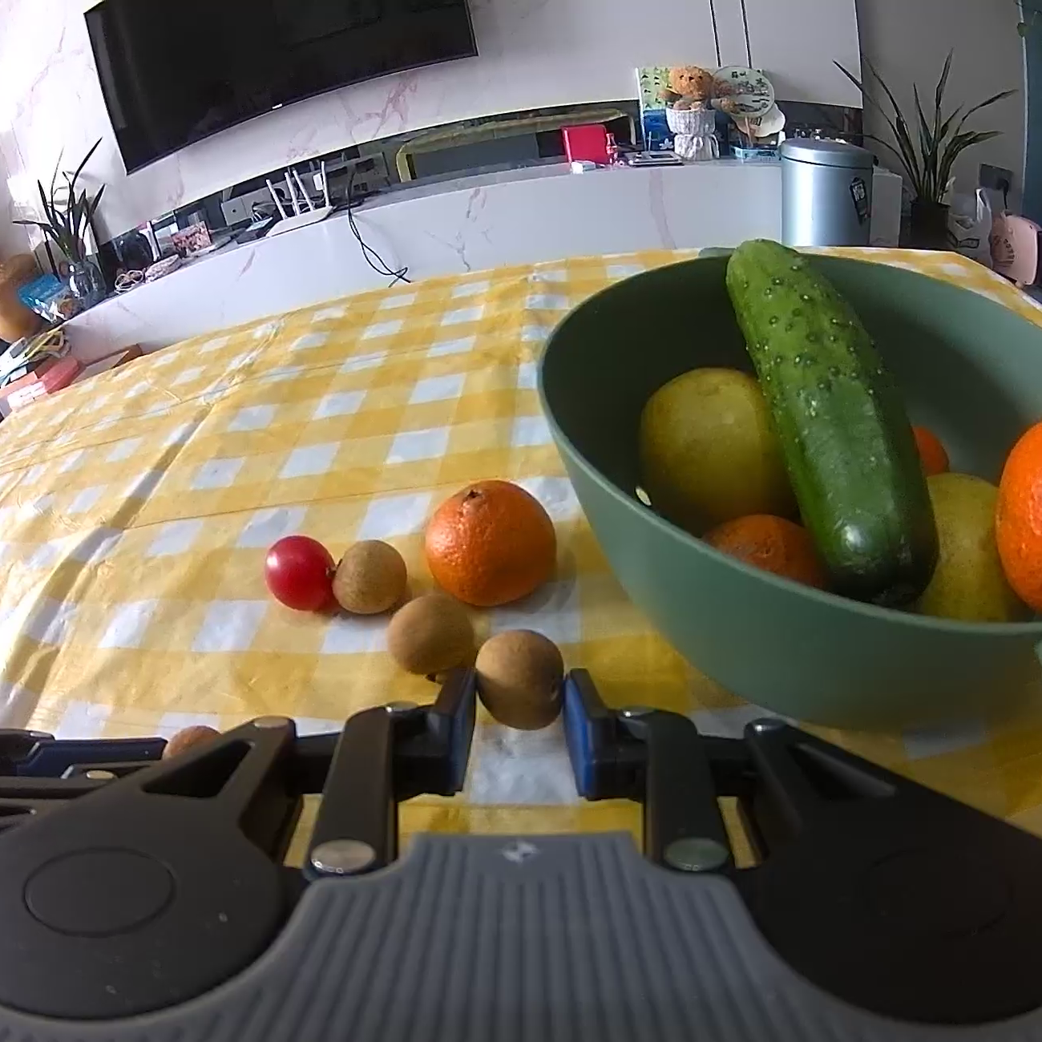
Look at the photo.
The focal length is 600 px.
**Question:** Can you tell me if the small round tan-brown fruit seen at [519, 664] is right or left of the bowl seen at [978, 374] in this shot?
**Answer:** left

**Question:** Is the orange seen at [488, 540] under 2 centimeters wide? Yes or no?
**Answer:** no

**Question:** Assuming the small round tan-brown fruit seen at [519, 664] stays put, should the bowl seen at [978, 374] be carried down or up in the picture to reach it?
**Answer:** down

